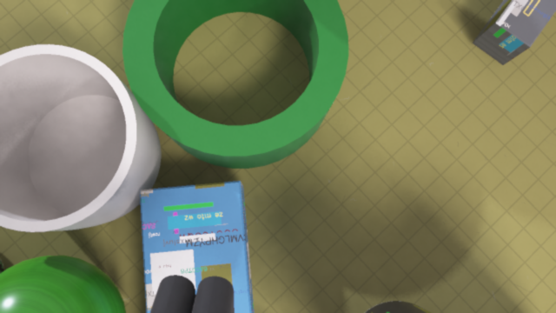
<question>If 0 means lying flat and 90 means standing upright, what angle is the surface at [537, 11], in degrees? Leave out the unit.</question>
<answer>0</answer>
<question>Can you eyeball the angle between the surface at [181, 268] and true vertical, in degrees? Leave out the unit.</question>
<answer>90</answer>
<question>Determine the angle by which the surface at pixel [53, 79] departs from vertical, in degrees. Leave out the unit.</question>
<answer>2</answer>
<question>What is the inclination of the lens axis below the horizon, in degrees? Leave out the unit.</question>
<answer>82</answer>
